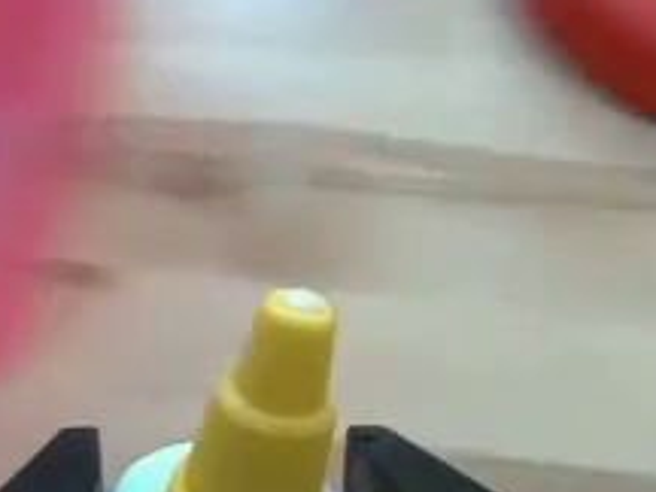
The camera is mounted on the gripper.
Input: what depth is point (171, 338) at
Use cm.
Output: 27.7 cm.
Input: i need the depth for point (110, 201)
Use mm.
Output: 300 mm.
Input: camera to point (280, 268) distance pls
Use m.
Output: 0.293 m.
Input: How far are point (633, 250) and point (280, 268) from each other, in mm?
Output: 103 mm.
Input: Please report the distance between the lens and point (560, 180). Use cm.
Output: 32.1 cm.
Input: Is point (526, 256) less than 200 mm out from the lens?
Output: No.
